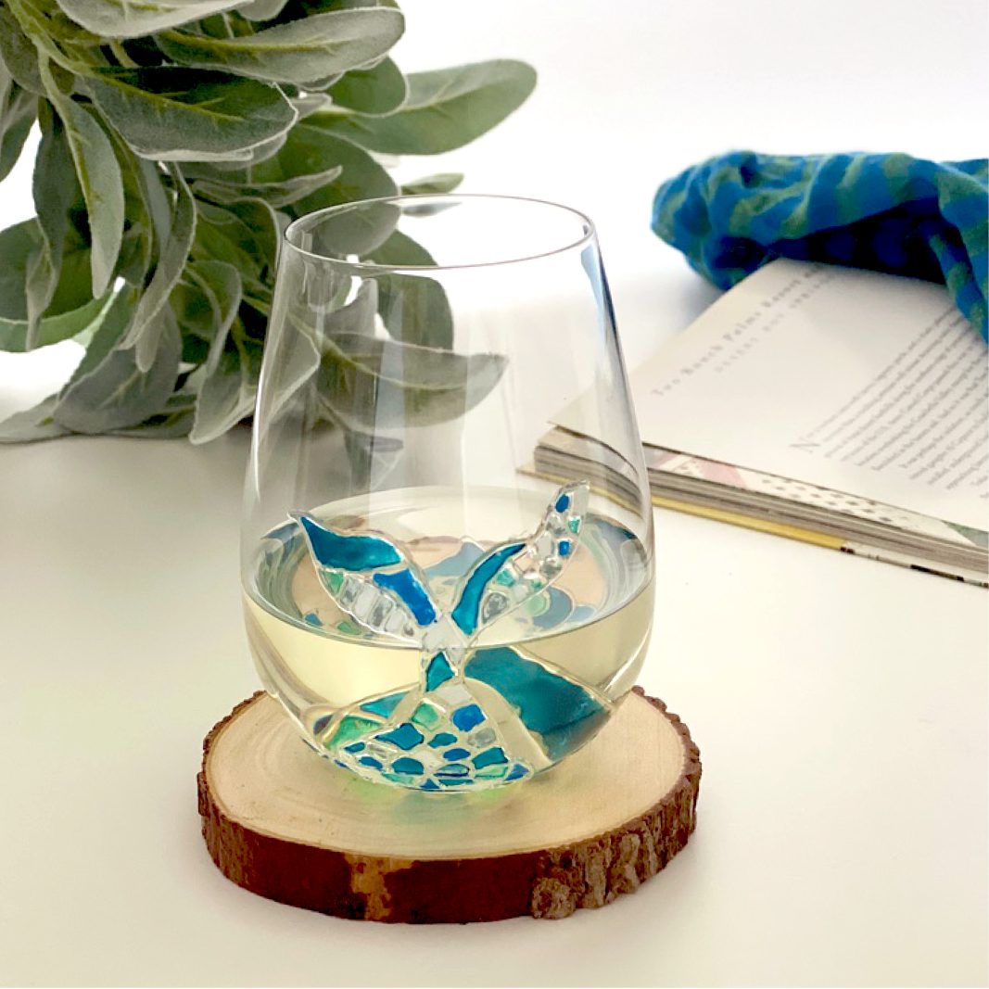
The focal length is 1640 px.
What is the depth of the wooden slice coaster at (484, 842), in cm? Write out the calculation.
Edge pixels: (197, 810), (696, 804)
True span ≈ 15.9 cm
Apparent span = √((696 − 197)² + (810 − 804)²) = 499 px
Depth = focal length × true span / apparent span = 1640 × 15.9 / 499 = 52.3 cm
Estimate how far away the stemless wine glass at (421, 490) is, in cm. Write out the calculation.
Edge pixels: (447, 197), (447, 791)
True span ≈ 18.2 cm
Apparent span = 791 − 197 = 594 px
Depth = focal length × true span / apparent span = 1640 × 18.2 / 594 = 50.2 cm
